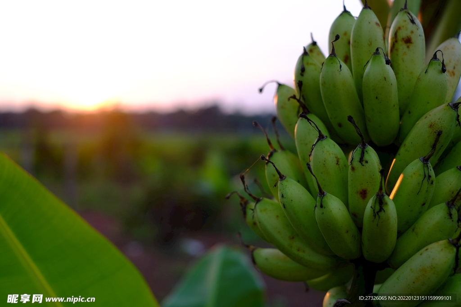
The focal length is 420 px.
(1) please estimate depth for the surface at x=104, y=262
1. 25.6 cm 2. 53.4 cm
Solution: 2. 53.4 cm
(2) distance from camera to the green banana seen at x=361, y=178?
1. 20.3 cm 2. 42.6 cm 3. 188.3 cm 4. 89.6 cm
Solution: 2. 42.6 cm
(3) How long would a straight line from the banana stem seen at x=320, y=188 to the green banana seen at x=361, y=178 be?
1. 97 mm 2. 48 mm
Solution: 2. 48 mm
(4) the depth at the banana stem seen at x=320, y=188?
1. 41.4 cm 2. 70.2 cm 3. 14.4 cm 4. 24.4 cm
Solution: 1. 41.4 cm
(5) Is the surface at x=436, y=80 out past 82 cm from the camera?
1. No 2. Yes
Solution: 1. No
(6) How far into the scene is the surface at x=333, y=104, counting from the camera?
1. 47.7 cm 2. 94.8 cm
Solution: 1. 47.7 cm
